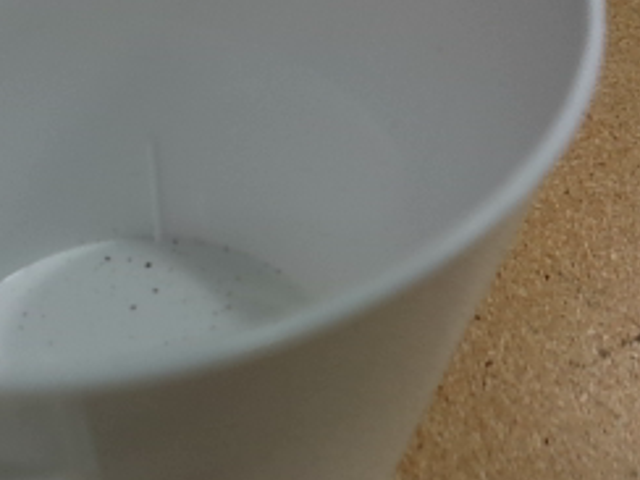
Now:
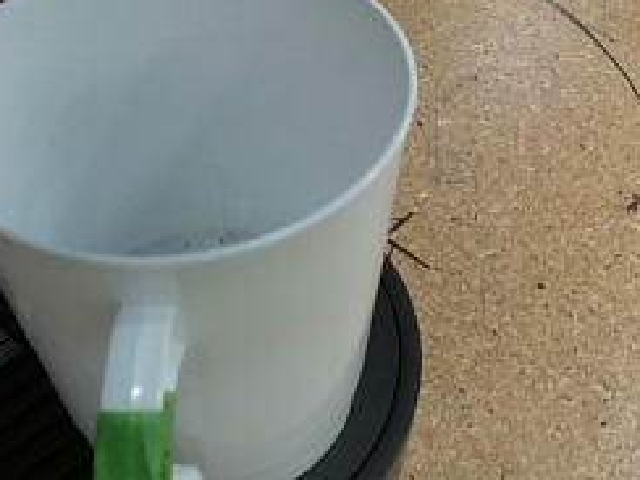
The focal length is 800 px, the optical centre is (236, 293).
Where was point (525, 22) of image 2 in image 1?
out of view
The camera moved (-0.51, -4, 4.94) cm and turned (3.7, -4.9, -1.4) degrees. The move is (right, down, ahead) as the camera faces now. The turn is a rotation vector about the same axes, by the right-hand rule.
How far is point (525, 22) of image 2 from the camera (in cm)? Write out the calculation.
Same point in image 1: out of view, so can't triangulate
Estimated depth ≈ 30.4 cm
